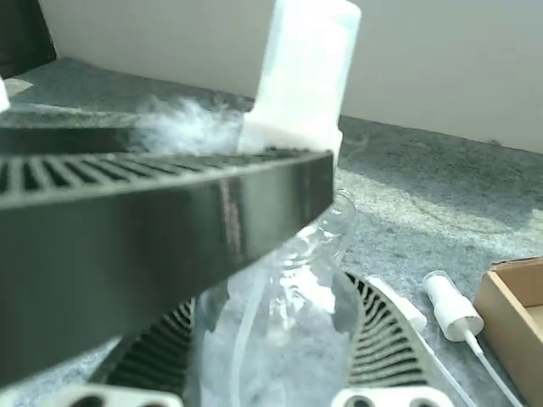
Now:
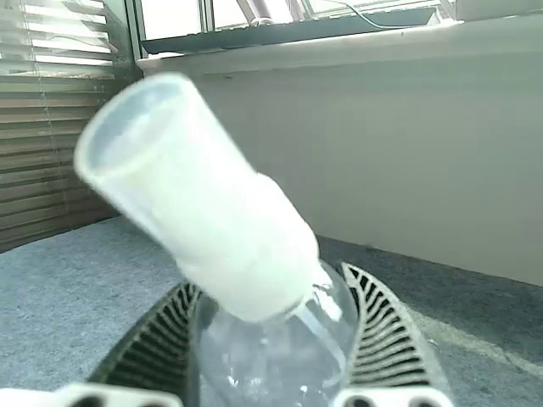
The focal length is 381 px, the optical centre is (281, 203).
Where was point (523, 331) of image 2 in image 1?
[430, 177]
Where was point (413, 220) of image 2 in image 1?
hidden
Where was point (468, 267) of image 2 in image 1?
[387, 121]
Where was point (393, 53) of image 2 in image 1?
out of view
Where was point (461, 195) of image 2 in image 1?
[384, 42]
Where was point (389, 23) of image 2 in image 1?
out of view
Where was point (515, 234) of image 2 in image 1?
[433, 83]
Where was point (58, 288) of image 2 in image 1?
out of view
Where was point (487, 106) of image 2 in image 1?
out of view
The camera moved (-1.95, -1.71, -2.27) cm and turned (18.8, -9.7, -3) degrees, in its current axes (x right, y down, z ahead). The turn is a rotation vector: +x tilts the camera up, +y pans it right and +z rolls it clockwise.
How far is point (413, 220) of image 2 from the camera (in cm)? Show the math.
Match in image 1: hidden, so can't triangulate
Depth ≈ 48.2 cm
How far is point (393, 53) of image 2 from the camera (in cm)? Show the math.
Match in image 1: out of view, so can't triangulate
Depth ≈ 43.6 cm
